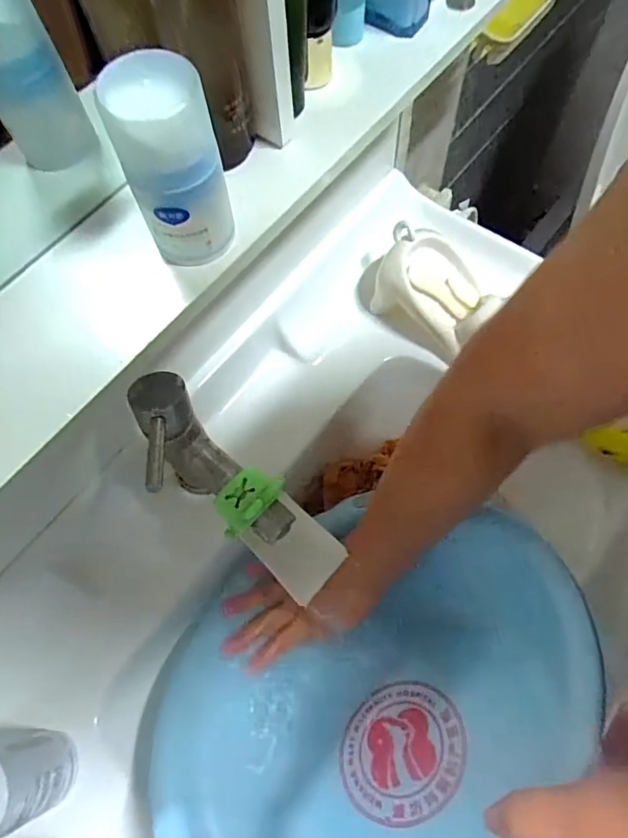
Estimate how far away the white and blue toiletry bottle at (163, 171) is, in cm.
26.3
